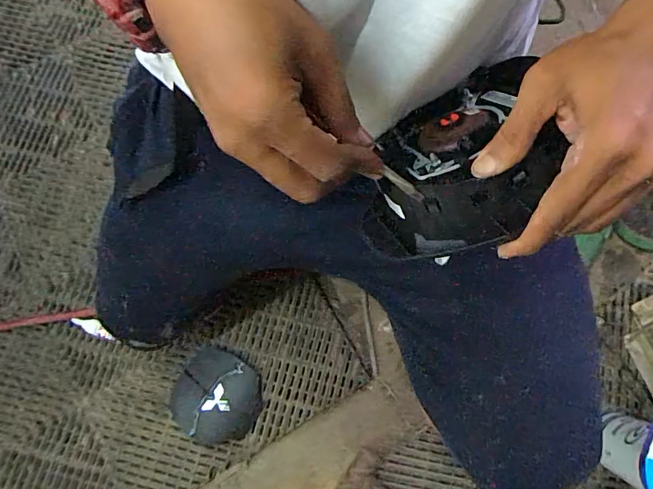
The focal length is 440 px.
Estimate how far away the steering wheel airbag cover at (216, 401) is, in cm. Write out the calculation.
Edge pixels: (215, 345), (215, 446)
True span ~ 15.5 cm
Apparent span = 446 - 345 = 101 px
Depth = focal length * true span / apparent span = 440 * 15.5 / 101 = 67.5 cm
